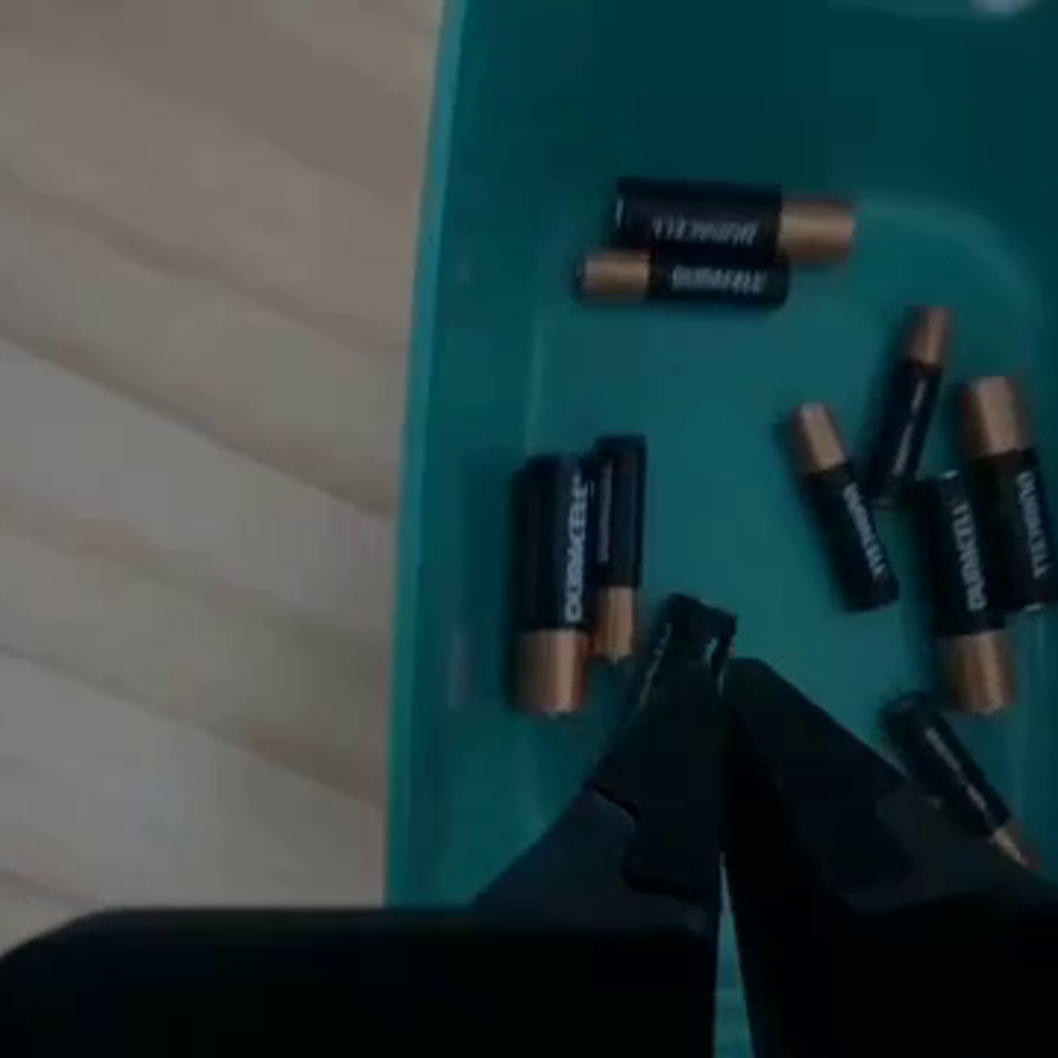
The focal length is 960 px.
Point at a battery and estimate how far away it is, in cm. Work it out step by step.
Location: (1009, 480)
Edges: (986, 381), (1032, 608)
Size in pixels = √((1032 − 986)² + (608 − 381)²) = 232 px
Real size ≈ 4.6 cm
Depth = focal length × real size / size in pixels = 960 × 4.6 / 232 = 19.0 cm
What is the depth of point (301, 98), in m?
0.198
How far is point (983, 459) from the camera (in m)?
0.192
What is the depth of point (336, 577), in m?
0.189
